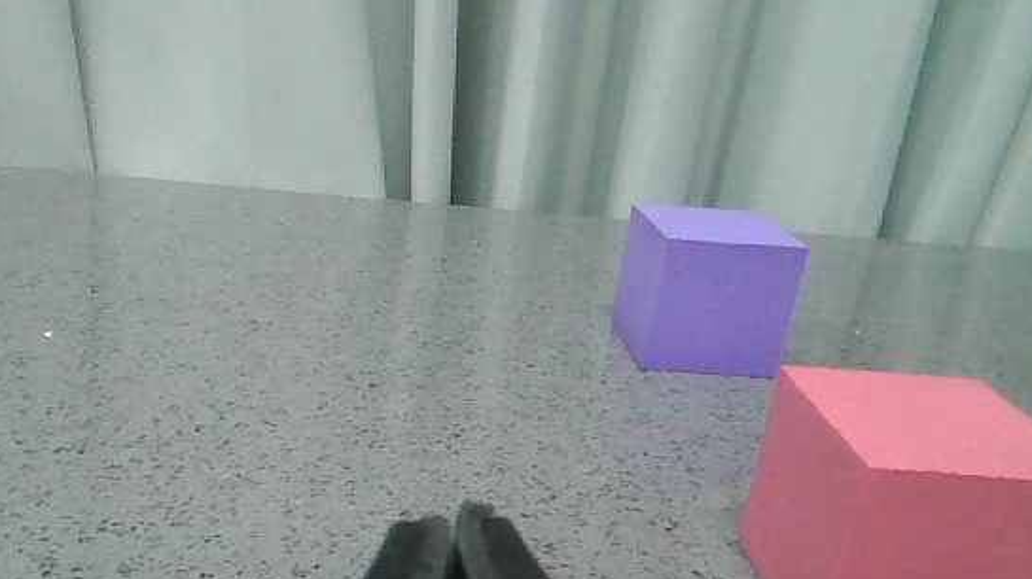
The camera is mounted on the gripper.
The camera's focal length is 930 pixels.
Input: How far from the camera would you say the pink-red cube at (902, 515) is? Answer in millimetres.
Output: 218 mm
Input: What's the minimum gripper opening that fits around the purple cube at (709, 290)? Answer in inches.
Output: 3.1 in
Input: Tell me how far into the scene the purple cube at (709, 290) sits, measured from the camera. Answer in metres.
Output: 0.390 m
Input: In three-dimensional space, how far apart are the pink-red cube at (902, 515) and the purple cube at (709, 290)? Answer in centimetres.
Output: 18.4 cm
